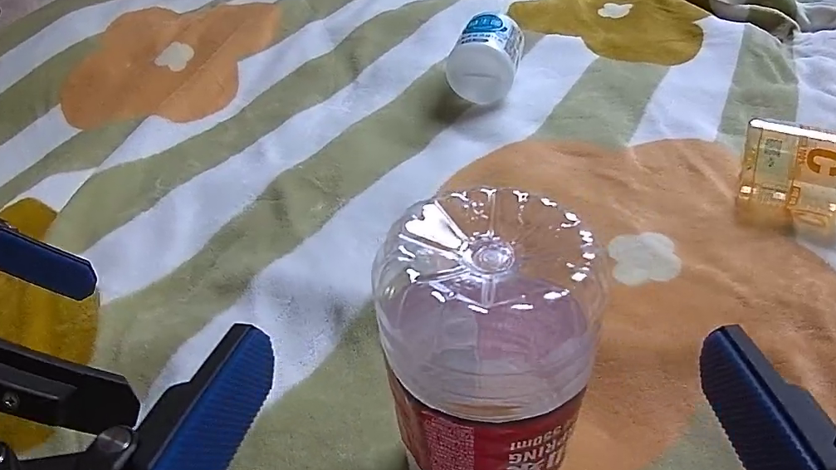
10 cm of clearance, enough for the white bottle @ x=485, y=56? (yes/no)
Yes
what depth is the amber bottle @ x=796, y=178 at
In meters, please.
0.291 m
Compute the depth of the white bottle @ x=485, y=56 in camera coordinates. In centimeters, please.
44.0 cm
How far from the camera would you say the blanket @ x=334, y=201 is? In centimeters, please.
35.5 cm
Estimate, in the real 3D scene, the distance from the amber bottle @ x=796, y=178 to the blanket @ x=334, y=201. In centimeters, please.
32.1 cm
